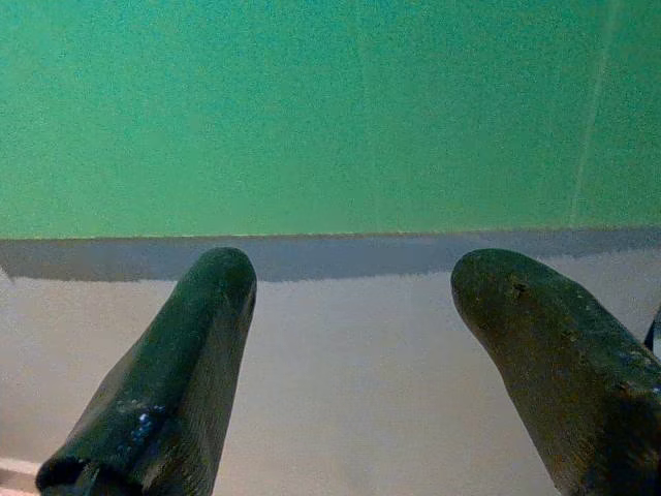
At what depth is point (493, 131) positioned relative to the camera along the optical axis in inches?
8.78

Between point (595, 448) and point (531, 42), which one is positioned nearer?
point (595, 448)

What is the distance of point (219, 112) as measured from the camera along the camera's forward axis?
26.1cm

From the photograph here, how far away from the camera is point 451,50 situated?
0.681ft

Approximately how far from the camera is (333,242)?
0.999 ft

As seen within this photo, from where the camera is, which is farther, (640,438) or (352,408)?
(352,408)

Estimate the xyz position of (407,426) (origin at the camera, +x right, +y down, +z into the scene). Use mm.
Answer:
(74, 177, 402)

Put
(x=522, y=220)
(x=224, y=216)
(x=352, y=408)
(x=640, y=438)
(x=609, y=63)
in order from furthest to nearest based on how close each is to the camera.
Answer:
(x=352, y=408)
(x=224, y=216)
(x=522, y=220)
(x=609, y=63)
(x=640, y=438)

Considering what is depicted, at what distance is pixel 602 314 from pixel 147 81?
0.28 meters

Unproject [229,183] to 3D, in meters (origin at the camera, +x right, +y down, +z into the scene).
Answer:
(-0.070, -0.041, 0.288)

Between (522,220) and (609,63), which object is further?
(522,220)

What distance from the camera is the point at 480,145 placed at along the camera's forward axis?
22.9 centimetres

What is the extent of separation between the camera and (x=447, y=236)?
275mm

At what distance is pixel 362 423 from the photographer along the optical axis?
1.369ft

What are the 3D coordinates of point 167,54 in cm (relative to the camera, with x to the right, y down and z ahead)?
(-9.8, -11.4, 25.0)

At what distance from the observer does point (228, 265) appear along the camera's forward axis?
89mm

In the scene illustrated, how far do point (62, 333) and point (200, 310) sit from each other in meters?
0.50

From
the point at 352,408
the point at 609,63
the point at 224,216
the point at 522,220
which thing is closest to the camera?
the point at 609,63

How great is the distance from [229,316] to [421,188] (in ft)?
0.64

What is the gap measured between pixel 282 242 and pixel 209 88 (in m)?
0.12

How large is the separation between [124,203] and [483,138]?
0.866 ft

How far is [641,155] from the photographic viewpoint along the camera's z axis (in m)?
0.21
